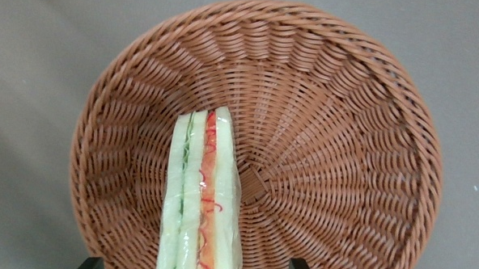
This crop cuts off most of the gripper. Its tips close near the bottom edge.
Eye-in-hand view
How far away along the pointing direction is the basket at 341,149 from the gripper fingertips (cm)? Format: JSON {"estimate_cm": 11.8}
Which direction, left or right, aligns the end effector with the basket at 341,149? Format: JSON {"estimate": "right"}
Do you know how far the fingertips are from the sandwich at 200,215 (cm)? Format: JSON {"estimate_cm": 5.3}
